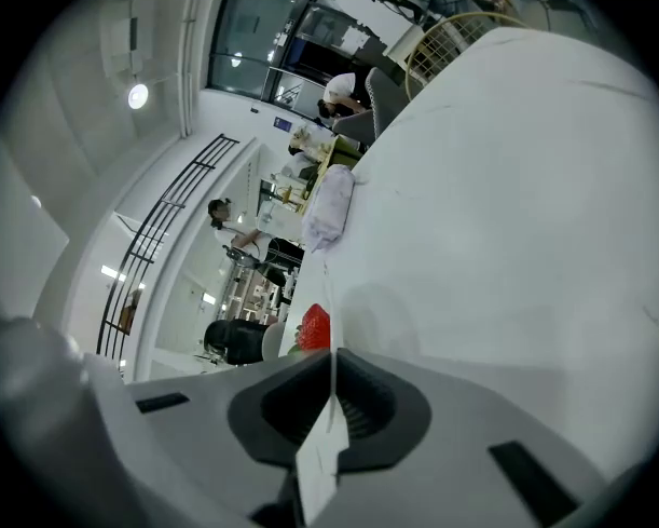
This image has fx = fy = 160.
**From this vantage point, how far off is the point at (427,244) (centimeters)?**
12.6

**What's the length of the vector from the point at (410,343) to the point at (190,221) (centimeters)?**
392.9

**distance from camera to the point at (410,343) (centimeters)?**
10.9

